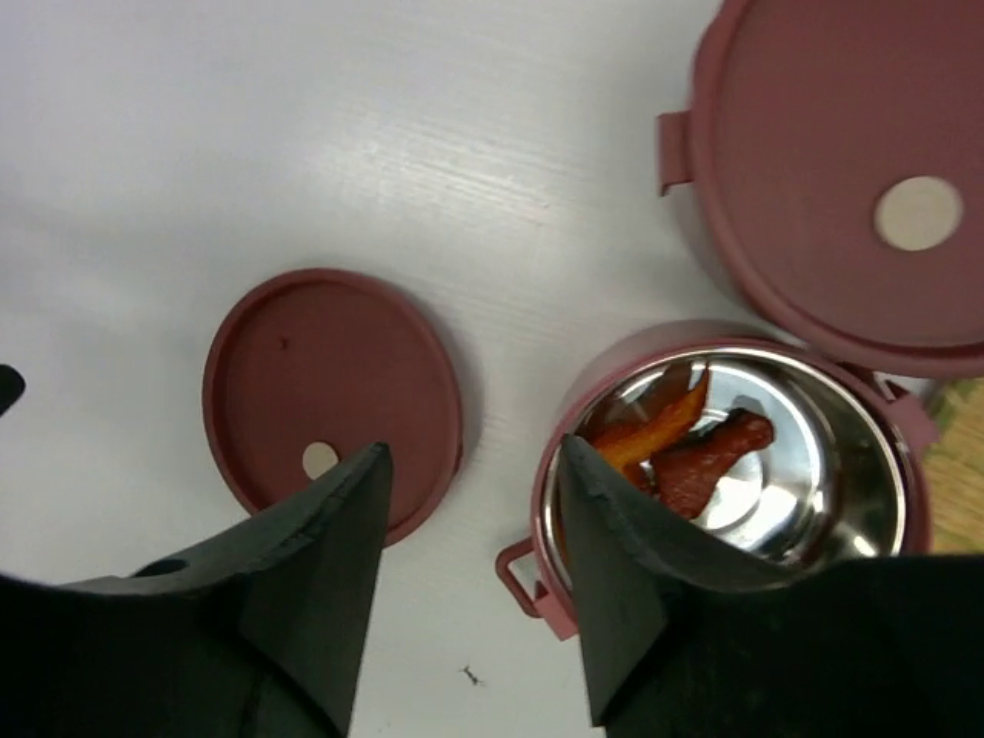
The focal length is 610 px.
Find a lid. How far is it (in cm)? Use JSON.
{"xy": [326, 368], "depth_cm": 31.3}
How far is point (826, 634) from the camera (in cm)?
4.6
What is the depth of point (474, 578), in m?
0.321
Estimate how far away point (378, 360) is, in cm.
30.6
